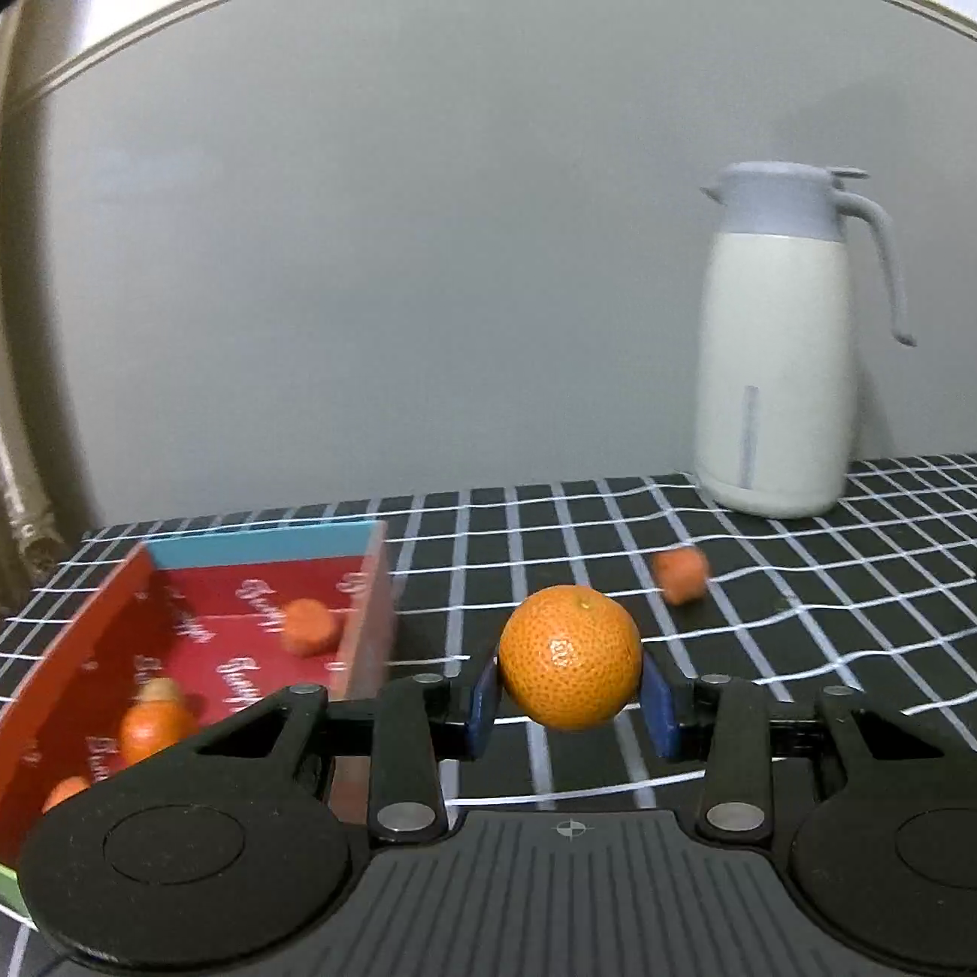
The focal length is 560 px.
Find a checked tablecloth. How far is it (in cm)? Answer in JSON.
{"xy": [836, 639], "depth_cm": 27.2}
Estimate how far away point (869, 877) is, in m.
0.044
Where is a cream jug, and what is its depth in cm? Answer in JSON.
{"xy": [779, 376], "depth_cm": 35.6}
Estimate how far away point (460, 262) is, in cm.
42.7
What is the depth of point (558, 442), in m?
0.499
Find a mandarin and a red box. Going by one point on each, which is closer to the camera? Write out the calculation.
Mandarin: pixel (570, 656), depth ≈ 12.1 cm
Red box: pixel (219, 624), depth ≈ 29.2 cm
Comparison: 12.1 < 29.2
Answer: mandarin
